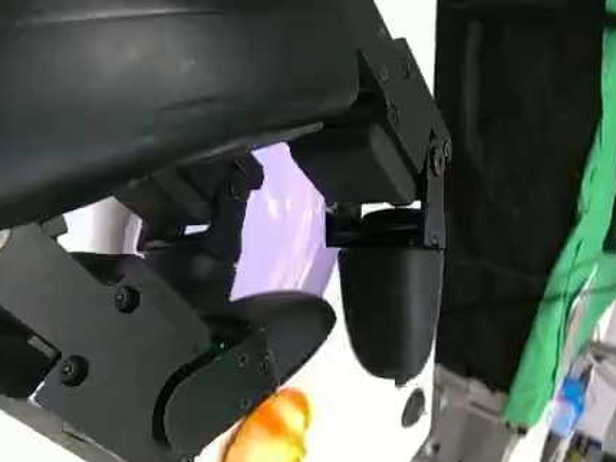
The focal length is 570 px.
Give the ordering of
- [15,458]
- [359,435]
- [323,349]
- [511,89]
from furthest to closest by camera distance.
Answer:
[511,89], [359,435], [323,349], [15,458]

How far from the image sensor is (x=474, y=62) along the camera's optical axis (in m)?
0.888

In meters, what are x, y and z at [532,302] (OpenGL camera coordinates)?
(0.375, -0.120, -0.914)

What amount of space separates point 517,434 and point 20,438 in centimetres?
95.8

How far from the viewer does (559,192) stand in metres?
0.849

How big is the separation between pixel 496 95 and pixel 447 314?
0.399 meters

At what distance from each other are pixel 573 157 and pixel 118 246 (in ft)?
2.382

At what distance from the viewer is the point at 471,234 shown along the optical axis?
0.951m

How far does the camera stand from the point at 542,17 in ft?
2.633

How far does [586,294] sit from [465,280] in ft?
0.830

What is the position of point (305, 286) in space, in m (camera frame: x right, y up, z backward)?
(-0.001, -0.043, -0.444)

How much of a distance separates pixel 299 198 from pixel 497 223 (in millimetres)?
587

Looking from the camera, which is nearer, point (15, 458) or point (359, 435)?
point (15, 458)

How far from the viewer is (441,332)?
1035 millimetres

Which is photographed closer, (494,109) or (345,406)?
(345,406)

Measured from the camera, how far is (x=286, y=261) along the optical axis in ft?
1.417

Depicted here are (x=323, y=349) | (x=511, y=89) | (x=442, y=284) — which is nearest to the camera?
(x=323, y=349)

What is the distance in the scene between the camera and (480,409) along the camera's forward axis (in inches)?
40.78

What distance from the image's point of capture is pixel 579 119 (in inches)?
31.94

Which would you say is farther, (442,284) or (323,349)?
(442,284)

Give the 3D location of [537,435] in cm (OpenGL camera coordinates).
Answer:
(49.7, -44.6, -116.5)

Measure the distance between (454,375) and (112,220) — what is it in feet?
2.862

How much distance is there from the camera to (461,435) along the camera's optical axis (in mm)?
2585
